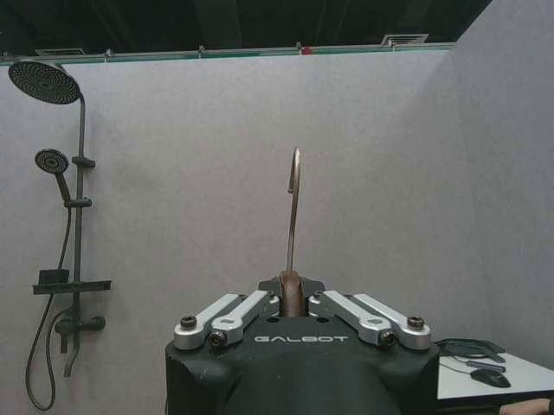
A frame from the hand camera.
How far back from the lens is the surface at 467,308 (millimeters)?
1506 mm.
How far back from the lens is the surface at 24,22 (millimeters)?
3393 mm.
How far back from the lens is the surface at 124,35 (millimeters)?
3577 mm.
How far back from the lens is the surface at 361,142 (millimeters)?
1617 mm.
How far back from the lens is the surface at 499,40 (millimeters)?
1361 mm.
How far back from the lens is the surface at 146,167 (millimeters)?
1573 mm.
